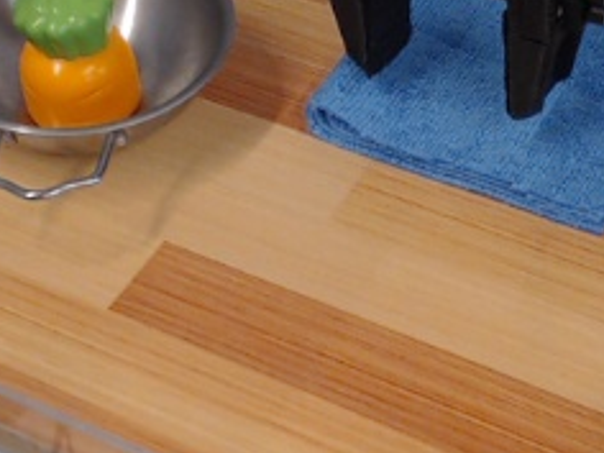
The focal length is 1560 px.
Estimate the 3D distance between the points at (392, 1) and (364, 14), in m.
0.017
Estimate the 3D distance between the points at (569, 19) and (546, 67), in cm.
1.6
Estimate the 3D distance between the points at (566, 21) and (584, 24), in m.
0.019
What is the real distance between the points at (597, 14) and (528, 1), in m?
0.020
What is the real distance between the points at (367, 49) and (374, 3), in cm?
1.5
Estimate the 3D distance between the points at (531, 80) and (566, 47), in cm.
2.3
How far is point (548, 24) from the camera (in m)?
0.443
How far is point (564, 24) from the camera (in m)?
0.449
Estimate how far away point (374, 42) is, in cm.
49.4
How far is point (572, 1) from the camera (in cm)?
44.5
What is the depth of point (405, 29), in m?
0.509
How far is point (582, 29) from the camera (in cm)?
46.8
